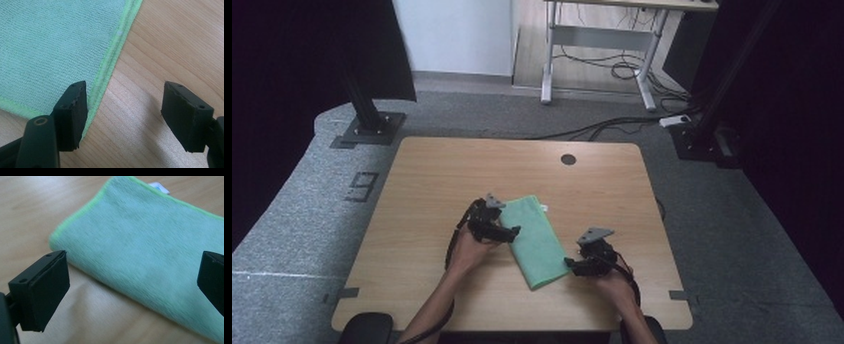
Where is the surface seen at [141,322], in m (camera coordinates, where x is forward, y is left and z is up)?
(0.114, -0.023, -0.048)

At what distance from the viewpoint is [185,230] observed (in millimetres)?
151

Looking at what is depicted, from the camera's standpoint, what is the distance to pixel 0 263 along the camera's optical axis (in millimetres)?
136

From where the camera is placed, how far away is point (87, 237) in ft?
0.457

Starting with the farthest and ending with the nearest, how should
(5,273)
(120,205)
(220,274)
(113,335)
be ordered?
(120,205) > (5,273) > (113,335) > (220,274)

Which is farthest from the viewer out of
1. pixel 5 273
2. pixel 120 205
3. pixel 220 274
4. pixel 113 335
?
pixel 120 205

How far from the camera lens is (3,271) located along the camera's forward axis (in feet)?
0.436

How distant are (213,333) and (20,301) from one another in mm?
125

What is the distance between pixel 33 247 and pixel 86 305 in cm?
7.3

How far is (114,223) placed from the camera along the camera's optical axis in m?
0.148

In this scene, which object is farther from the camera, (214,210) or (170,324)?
(214,210)

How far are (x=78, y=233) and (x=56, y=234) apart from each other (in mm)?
19

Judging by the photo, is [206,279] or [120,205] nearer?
[206,279]

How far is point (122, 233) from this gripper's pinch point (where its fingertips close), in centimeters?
4.2

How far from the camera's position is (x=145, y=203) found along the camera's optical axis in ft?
0.530

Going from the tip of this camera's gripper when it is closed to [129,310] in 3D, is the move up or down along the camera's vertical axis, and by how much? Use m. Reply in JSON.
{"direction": "down", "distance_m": 0.044}

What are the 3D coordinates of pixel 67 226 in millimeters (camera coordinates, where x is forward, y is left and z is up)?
(143, 40, 30)

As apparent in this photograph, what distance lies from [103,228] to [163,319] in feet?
0.310

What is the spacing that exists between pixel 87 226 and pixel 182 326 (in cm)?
11.8

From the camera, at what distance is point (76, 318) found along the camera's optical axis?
11.6cm

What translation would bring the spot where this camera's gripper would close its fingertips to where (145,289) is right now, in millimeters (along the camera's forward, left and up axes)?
(12, -13, -28)

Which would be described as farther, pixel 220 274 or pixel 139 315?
pixel 139 315

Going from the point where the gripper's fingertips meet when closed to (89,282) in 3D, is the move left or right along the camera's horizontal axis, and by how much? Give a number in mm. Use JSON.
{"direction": "left", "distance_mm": 32}

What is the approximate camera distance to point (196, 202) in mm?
170

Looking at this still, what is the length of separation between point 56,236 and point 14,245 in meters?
0.040

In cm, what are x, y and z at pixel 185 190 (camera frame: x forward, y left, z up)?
(17.8, -8.9, 8.4)

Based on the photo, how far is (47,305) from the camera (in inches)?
3.02
